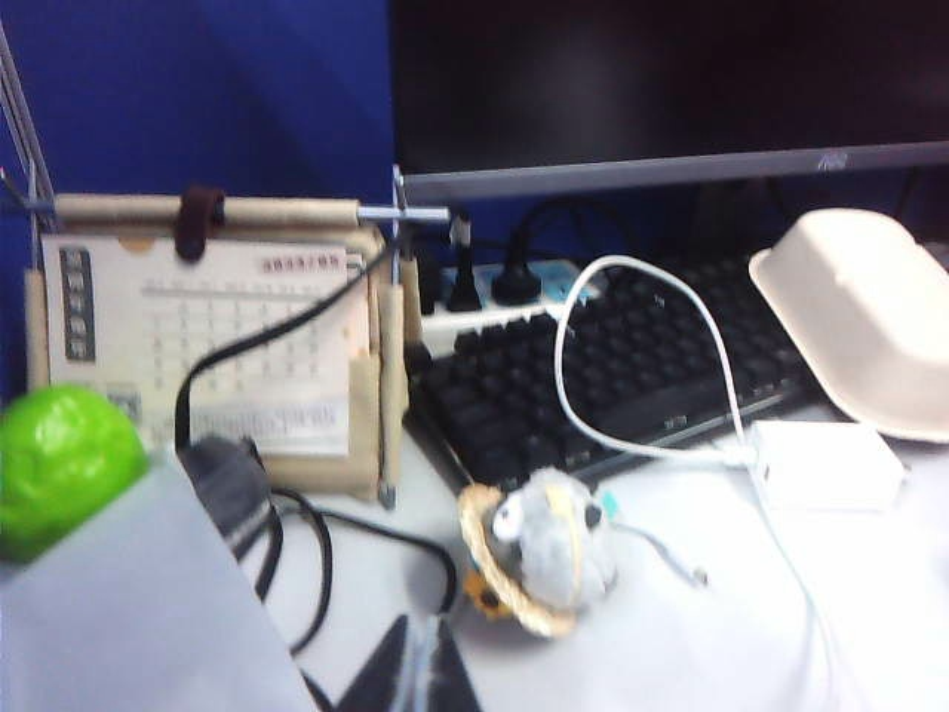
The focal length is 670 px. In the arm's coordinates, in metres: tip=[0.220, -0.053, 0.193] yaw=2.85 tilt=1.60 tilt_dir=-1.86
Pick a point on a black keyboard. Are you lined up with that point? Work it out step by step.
Black keyboard: pixel (644, 381)
Spot straight below the gripper: below the picture
Error right in the picture ≈ 0.100 m
Error up in the picture ≈ 0.296 m
Picture right, in the arm's axes = (cos(yaw), sin(yaw)) = (cos(2.85), sin(2.85)) = (-0.958, 0.287)
Picture up, in the arm's axes = (-sin(yaw), cos(yaw)) = (-0.287, -0.958)
Move = error right × picture right + error up × picture up = 0.100 × (-0.958, 0.287) + 0.296 × (-0.287, -0.958) = (-0.181, -0.255) m
Target = tip + move = (0.220, -0.053) + (-0.181, -0.255) = (0.039, -0.308) m
Distance to move = √((-0.181)² + (-0.255)²) = 0.313 m
Lined up (within 0.02 m)? 0.313 ≥ 0.02, so no
